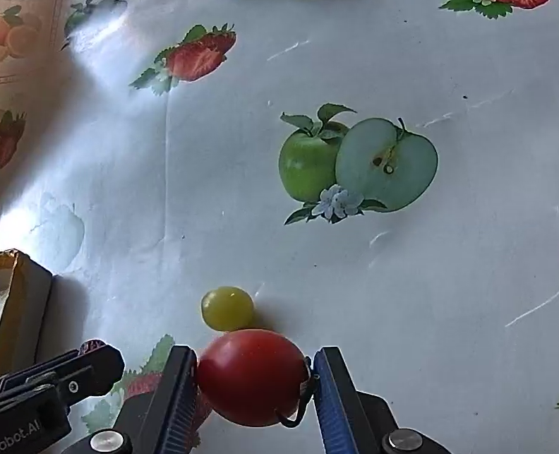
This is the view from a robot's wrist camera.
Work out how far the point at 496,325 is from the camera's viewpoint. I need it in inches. Somewhere near 6.5 in.
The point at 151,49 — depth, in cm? The camera is 35.4 cm from the point at 151,49.
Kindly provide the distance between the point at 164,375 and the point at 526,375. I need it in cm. approx 13.8 cm
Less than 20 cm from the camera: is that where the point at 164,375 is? Yes.
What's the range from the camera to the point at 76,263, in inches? I'd estimate 11.8 in.
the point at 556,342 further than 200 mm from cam No.
